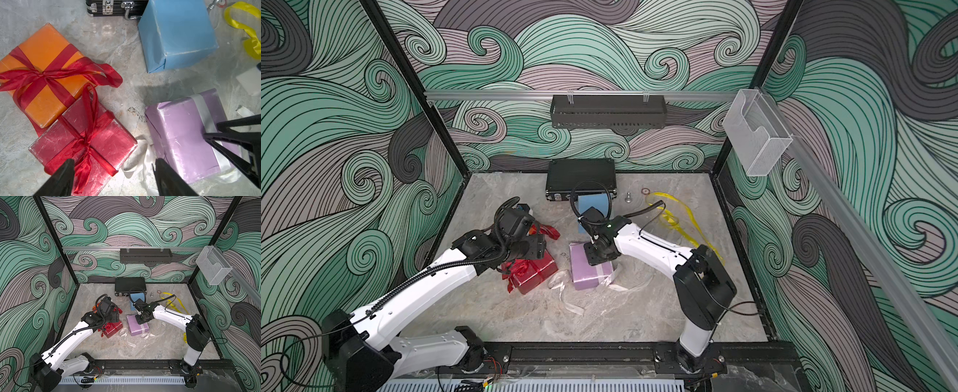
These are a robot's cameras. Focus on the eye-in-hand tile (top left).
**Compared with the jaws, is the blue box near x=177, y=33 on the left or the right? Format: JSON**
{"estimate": "right"}

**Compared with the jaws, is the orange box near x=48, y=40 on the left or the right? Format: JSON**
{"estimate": "left"}

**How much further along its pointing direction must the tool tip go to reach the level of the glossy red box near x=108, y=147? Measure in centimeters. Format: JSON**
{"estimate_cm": 7.1}

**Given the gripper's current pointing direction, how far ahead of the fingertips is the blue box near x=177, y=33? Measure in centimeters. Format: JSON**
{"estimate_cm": 20.2}

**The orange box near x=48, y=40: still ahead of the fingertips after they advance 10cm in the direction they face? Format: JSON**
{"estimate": true}

